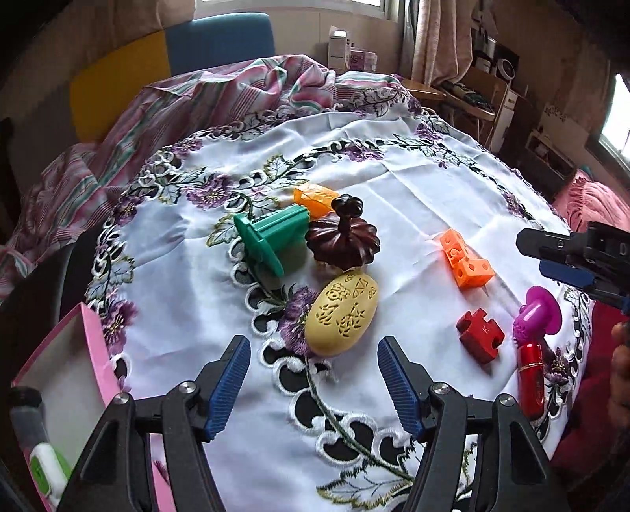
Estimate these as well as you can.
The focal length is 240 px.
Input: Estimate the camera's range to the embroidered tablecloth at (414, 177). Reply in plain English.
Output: Along the camera's viewing axis, the embroidered tablecloth at (414, 177) is 0.310m out.
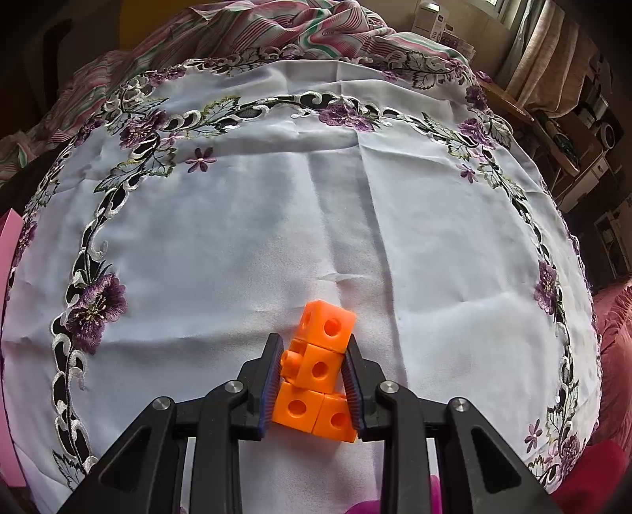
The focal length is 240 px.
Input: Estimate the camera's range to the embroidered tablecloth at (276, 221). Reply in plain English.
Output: Along the camera's viewing axis, the embroidered tablecloth at (276, 221) is 0.155m out.
